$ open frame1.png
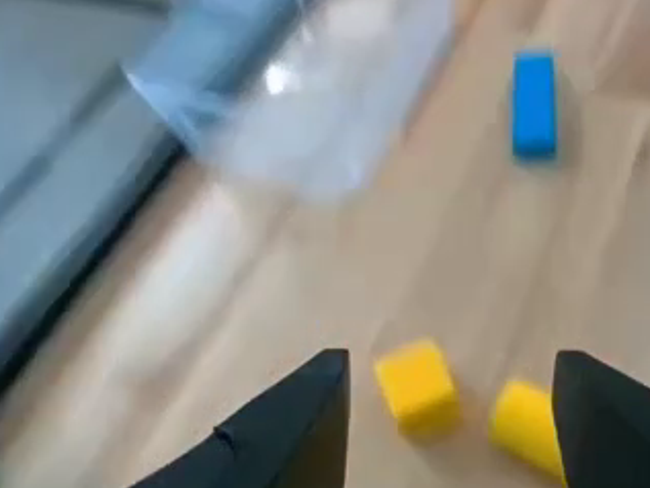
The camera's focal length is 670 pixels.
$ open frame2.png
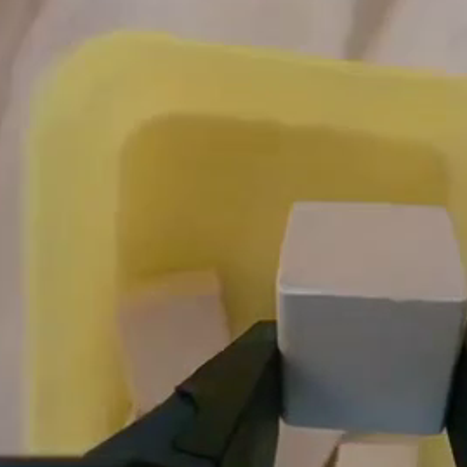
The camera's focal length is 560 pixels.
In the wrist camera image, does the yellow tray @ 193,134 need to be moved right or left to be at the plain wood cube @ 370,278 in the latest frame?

right

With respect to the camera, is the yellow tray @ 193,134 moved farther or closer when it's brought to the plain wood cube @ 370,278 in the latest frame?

closer

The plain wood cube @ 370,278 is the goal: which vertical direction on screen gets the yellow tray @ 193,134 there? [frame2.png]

down

